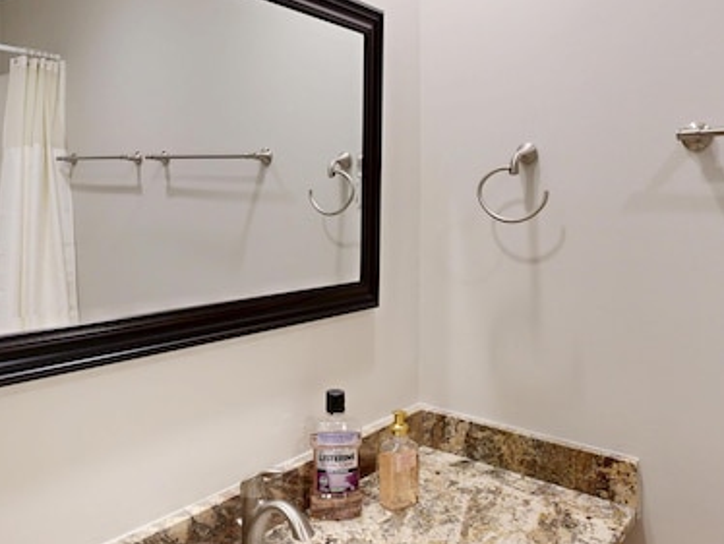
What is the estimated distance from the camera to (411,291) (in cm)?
156

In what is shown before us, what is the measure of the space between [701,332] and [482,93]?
662 mm

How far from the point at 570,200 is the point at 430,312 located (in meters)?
0.44

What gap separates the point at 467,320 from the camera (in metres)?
1.53

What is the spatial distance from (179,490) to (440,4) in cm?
120

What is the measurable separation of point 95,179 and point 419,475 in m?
0.93

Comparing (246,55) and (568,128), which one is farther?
(568,128)

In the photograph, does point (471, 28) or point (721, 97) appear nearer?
point (721, 97)

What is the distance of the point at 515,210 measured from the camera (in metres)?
1.42

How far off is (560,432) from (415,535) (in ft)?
1.37

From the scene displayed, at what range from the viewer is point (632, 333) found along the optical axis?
131 centimetres

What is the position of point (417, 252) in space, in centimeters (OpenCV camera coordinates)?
(13, -5, 157)

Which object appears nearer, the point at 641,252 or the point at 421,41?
the point at 641,252

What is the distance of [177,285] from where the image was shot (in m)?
1.01

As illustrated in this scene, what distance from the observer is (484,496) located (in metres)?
1.37

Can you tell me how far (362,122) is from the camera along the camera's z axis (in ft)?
4.46

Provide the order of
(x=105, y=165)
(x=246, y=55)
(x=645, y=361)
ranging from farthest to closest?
(x=645, y=361) > (x=246, y=55) > (x=105, y=165)

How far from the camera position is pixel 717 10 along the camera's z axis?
1.16 metres

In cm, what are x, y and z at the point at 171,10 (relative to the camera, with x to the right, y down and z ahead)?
(-31, -42, 95)

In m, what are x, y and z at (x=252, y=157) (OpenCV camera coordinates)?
(-0.20, -0.21, 1.12)

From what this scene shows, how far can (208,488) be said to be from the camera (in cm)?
110

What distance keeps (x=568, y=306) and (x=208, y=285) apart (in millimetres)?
769

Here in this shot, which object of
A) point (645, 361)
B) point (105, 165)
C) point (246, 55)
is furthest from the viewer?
point (645, 361)
